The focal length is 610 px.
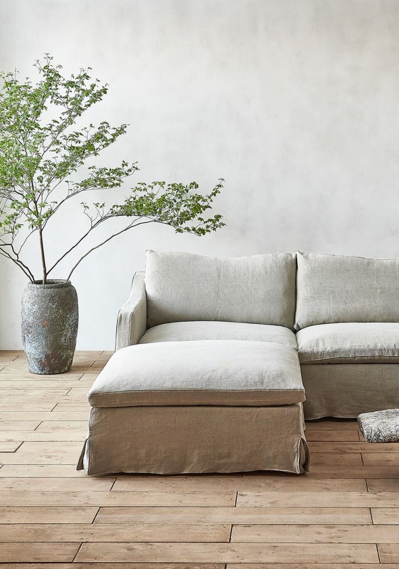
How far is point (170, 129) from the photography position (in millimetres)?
4430

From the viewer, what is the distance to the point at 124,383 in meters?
2.47

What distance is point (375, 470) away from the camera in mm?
2508

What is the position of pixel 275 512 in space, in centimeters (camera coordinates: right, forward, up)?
(27, 217, -81)

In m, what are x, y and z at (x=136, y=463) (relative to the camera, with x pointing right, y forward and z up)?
(-0.26, 2.49, -0.73)

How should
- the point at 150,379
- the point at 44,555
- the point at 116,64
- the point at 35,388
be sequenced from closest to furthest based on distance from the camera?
the point at 44,555, the point at 150,379, the point at 35,388, the point at 116,64

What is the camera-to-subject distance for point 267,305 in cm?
361

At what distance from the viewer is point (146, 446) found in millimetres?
2480

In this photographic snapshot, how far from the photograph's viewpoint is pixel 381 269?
3.63m

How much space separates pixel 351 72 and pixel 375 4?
0.47 metres

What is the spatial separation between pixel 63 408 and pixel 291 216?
2125mm

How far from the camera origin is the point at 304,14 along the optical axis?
424 cm

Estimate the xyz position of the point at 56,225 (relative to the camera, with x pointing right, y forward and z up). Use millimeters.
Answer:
(-1071, 4570, 439)

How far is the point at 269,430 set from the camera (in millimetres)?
2461

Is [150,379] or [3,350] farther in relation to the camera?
[3,350]

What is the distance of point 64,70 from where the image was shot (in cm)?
443

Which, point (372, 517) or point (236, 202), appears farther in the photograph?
point (236, 202)

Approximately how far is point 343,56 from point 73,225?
2.28 metres

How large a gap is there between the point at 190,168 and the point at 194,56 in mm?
789

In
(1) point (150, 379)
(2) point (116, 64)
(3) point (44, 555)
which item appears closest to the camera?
(3) point (44, 555)

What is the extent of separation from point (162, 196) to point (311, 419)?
172cm

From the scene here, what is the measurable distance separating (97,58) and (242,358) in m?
2.80
